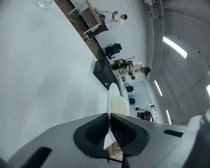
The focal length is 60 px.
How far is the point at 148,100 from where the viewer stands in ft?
11.568

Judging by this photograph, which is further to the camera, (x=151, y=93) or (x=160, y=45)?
(x=151, y=93)

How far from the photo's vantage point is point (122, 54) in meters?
2.977

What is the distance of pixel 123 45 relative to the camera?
2.600 meters

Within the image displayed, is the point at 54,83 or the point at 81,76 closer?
the point at 54,83

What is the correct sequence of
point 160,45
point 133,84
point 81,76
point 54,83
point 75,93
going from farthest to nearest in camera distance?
1. point 133,84
2. point 160,45
3. point 81,76
4. point 75,93
5. point 54,83

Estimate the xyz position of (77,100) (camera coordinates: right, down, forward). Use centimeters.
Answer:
(-9.9, 6.0, 21.0)

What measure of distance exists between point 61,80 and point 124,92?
1415 millimetres

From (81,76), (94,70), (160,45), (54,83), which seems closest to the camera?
(54,83)

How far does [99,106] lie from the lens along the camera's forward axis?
32.8 cm

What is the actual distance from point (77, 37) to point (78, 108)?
354 millimetres

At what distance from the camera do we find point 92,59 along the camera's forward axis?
0.385 m

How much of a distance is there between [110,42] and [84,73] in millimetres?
2937

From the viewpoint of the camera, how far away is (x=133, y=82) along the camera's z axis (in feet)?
15.707

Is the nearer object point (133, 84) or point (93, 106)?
point (93, 106)

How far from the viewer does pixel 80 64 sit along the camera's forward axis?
0.271m

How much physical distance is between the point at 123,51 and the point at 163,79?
126.50 inches

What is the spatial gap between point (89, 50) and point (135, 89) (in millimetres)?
4863

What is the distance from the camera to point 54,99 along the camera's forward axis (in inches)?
5.40

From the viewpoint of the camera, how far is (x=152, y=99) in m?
3.345

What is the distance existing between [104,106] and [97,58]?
2.184 meters

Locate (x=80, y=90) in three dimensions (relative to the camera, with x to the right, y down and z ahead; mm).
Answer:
(-98, 24, 237)

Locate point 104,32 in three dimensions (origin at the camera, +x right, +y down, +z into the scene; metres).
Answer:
(-0.035, -2.192, 2.144)
